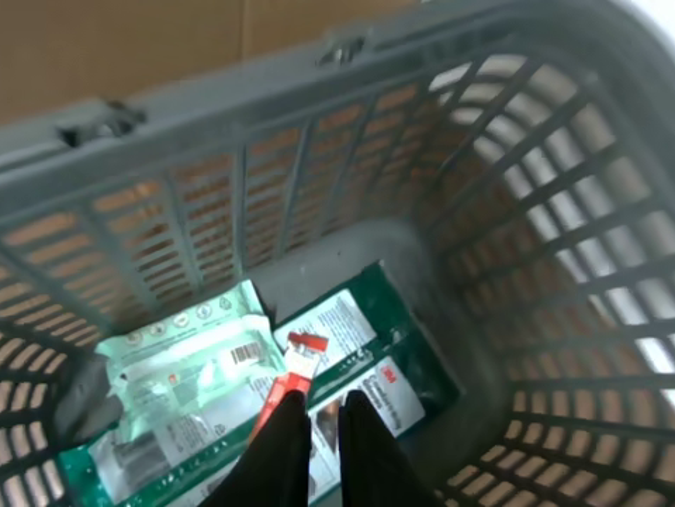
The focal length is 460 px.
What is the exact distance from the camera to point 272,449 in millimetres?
69

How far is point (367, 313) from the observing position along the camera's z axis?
0.418 meters

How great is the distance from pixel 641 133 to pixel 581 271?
0.098 m

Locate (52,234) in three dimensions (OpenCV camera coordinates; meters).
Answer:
(-0.123, -0.008, 0.190)

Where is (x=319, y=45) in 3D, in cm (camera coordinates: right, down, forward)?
(-0.8, -8.6, 18.9)

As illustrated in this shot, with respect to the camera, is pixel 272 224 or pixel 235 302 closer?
pixel 272 224

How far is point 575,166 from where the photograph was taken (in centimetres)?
27.2

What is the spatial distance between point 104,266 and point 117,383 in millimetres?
147

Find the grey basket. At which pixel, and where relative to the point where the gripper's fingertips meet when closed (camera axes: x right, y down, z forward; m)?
(542, 211), offset (0.140, -0.061, 0.213)

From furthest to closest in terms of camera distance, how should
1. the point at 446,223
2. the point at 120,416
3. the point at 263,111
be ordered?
the point at 446,223, the point at 120,416, the point at 263,111

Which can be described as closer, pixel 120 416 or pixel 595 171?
pixel 595 171

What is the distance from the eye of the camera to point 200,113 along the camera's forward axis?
17.0 centimetres

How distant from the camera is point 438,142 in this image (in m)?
0.324

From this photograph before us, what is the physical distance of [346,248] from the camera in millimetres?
425

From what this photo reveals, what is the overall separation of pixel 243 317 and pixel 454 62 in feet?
0.826

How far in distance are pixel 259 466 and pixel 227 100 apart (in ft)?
0.476

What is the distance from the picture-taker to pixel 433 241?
428mm

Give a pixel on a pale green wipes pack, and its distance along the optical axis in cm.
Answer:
(197,368), 35.8 cm

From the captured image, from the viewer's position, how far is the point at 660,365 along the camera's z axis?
11.21 inches
